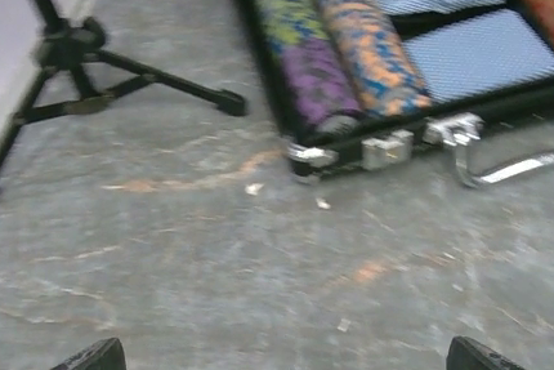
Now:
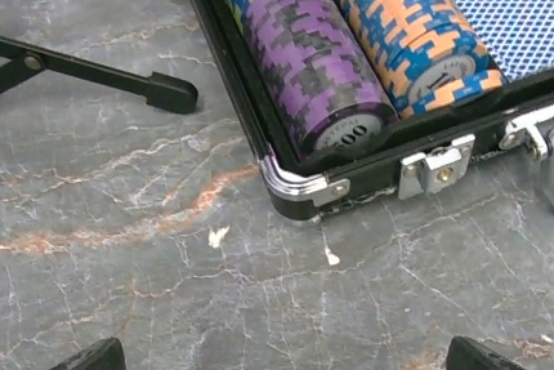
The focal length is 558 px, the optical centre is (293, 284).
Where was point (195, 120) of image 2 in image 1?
[243, 120]
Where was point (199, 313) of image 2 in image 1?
[238, 230]
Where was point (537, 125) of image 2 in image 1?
[447, 128]
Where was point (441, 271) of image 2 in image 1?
[389, 215]
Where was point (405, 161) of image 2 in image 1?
[367, 143]
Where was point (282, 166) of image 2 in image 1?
[294, 142]
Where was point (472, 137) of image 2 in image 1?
[410, 133]
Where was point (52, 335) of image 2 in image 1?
[148, 237]
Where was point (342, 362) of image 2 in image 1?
[322, 261]
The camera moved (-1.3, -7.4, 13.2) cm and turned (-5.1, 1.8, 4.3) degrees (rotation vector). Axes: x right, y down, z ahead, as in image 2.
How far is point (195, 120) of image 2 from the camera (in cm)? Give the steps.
In image 1: (243, 120)
Lens distortion: small
Corrected for the turn = (243, 120) rotated by (5.1, -1.8, -4.3) degrees = (209, 69)
Shift in y = 69 - 120 = -51 px
Pixels from centre = 69 - 284 = -215 px
Depth = (focal length * move down - pixels from centre * move ahead) / shift = (558 * (-7.4) - (-215) * 13.2) / (-51) = (-4129.2 - (-2838)) / (-51) = -1291.2 / (-51) = 25.3 cm
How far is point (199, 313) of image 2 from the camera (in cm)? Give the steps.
In image 1: (238, 230)
Lens distortion: small
Corrected for the turn = (238, 230) rotated by (5.1, -1.8, -4.3) degrees = (214, 184)
Shift in y = 184 - 313 = -129 px
Pixels from centre = 184 - 284 = -100 px
Depth = (focal length * move down - pixels from centre * move ahead) / shift = (558 * (-7.4) - (-100) * 13.2) / (-129) = (-4129.2 - (-1320)) / (-129) = -2809.2 / (-129) = 21.8 cm
